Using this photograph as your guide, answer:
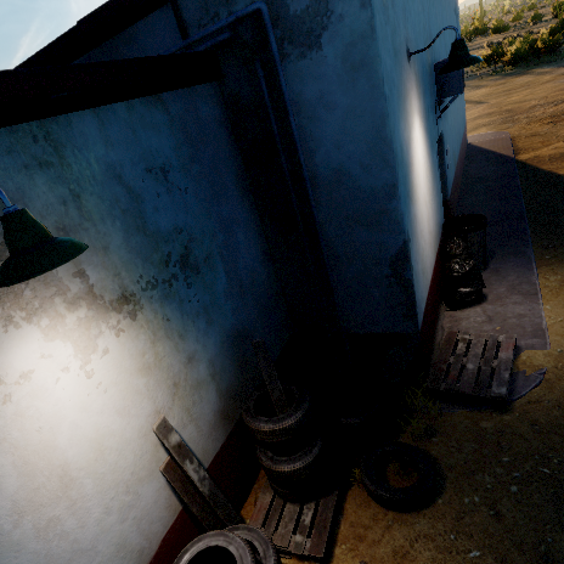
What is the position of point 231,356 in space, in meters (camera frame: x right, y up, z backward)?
(-0.55, -0.80, -4.06)

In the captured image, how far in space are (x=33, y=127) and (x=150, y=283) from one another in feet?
4.36

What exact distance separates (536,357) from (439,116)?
4.29m

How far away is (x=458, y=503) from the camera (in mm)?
3576

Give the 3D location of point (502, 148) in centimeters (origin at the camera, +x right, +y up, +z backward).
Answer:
(705, 425, -1366)

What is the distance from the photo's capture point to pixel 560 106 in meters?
16.6

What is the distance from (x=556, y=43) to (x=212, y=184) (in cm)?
3592

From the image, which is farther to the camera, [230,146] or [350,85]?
[230,146]

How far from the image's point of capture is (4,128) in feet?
7.19

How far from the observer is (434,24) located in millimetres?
7450

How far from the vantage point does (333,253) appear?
4.64 metres

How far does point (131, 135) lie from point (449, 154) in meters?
7.59

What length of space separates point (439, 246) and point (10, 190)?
6.21 meters

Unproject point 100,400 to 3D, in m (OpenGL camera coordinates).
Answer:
(-1.30, -0.85, -2.61)

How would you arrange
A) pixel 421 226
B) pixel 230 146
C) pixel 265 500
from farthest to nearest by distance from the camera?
pixel 421 226, pixel 230 146, pixel 265 500

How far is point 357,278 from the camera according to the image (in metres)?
4.69

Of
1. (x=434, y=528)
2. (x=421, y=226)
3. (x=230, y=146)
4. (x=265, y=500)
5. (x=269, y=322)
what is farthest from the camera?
(x=421, y=226)

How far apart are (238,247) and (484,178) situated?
9.74m

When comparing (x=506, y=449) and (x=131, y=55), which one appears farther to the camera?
(x=131, y=55)

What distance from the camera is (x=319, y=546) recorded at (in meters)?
3.37

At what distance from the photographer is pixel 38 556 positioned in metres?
2.13

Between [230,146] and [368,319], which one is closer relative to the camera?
[230,146]

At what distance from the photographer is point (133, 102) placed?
10.2 ft
